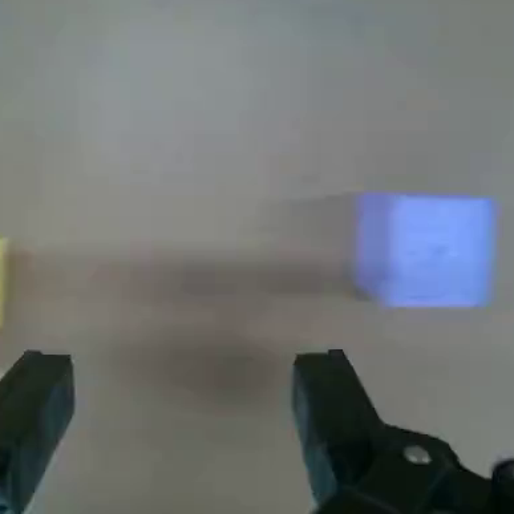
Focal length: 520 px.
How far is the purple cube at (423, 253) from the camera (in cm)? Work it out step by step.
Real size: about 5.8 cm
Edge pixels: (422, 306), (426, 195)
Apparent size = sqrt((426 - 422)^2 + (306 - 195)^2) = 111 px
Depth = focal length * real size / apparent size = 520 * 5.8 / 111 = 27.2 cm
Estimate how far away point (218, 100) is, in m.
0.325
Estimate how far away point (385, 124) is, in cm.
32.8
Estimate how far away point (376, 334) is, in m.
0.336
